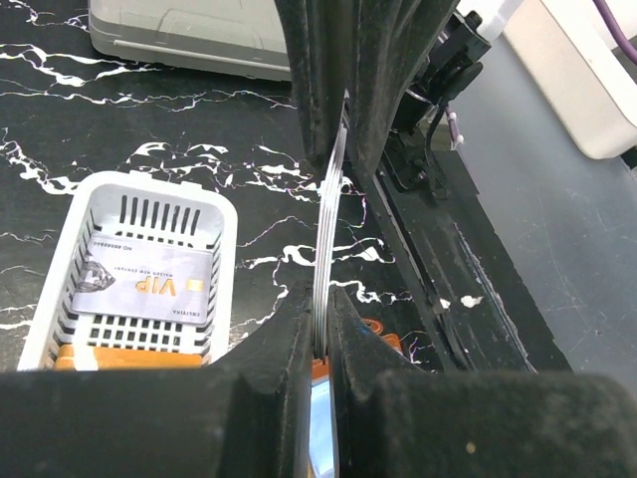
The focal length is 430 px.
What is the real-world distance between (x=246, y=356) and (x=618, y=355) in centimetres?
53.4

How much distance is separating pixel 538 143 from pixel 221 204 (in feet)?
1.672

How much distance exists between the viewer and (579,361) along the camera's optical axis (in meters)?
0.442

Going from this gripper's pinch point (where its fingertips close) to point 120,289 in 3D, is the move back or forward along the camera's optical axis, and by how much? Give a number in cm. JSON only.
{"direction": "forward", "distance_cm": 14.4}

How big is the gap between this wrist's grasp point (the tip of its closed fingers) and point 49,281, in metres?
0.186

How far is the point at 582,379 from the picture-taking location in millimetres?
33

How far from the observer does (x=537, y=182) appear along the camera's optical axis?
572 millimetres

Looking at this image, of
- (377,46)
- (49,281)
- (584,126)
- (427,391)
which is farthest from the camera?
(584,126)

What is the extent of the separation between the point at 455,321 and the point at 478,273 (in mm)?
68

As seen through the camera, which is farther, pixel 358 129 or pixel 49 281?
pixel 49 281

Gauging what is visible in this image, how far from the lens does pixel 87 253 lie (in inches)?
11.63

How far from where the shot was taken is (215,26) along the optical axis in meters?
0.396

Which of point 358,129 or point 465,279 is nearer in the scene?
point 358,129

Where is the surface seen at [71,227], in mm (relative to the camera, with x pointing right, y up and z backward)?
(-154, 7, -269)

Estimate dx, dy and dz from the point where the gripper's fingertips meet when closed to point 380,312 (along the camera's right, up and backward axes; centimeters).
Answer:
(5.5, -4.5, -22.8)

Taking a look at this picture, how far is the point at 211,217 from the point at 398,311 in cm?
18.3

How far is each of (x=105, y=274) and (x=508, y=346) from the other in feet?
1.196

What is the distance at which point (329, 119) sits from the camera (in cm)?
12.2

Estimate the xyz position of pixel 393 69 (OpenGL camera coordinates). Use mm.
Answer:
(22, 49, -123)

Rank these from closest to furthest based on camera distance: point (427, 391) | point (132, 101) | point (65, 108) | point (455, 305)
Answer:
1. point (427, 391)
2. point (65, 108)
3. point (132, 101)
4. point (455, 305)

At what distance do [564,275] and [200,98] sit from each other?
450 millimetres

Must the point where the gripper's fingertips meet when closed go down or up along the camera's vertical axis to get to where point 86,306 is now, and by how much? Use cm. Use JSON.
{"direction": "down", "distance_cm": 2.5}

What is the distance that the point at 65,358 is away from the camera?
0.261 metres

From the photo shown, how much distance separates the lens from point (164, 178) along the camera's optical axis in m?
0.357

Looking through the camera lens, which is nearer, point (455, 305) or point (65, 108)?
point (65, 108)

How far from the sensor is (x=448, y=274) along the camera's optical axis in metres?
0.434

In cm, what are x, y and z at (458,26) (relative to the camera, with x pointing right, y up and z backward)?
(12.1, 18.4, -36.9)
